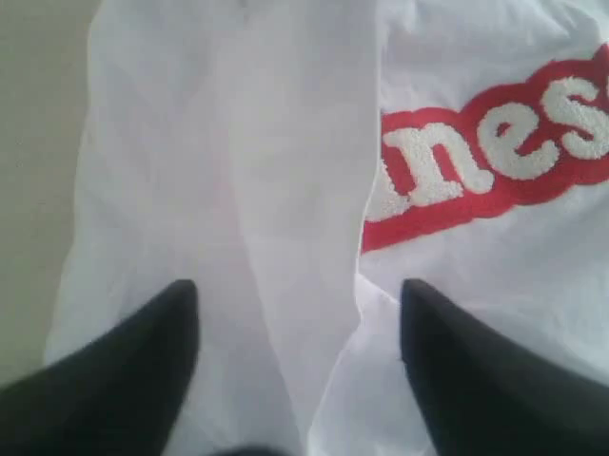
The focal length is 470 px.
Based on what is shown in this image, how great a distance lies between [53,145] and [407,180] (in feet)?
0.55

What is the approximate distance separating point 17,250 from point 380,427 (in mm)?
164

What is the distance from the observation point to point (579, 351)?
0.640ft

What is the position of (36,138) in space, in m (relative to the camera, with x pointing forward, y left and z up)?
(0.217, 0.122, 0.032)

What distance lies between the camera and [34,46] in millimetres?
235

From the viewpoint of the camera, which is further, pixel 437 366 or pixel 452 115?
pixel 452 115

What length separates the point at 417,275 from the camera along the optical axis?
0.21 metres

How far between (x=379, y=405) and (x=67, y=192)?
0.525ft

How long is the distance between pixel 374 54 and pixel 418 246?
10.7cm

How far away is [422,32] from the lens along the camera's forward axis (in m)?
0.26

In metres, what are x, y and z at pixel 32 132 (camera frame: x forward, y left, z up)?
(0.218, 0.124, 0.034)

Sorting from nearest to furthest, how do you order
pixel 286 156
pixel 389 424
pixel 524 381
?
1. pixel 524 381
2. pixel 389 424
3. pixel 286 156

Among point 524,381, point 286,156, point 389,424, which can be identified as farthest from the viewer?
point 286,156

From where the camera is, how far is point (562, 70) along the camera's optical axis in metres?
0.26

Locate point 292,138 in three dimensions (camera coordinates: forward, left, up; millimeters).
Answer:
(233, 5, 34)

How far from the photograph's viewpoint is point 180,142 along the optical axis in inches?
8.45

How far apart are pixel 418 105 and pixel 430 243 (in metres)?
0.08

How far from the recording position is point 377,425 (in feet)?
0.60

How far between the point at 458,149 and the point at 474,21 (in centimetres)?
8.1

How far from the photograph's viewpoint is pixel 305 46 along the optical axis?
9.63 inches

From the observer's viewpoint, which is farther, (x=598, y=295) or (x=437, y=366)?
(x=598, y=295)

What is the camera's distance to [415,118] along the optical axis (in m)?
0.24

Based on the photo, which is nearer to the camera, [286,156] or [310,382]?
[310,382]
